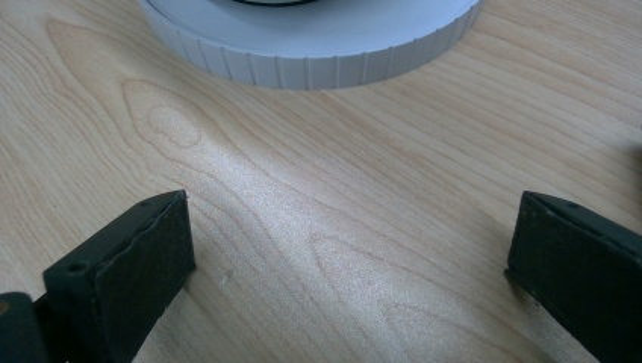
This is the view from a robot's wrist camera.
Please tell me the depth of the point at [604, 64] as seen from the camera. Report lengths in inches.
5 inches
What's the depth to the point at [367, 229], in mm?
102 millimetres
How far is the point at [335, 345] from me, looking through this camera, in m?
0.09 metres
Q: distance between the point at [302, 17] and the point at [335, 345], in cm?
11 centimetres
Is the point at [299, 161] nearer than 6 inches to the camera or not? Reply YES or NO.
YES
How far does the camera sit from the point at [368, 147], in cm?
12 centimetres
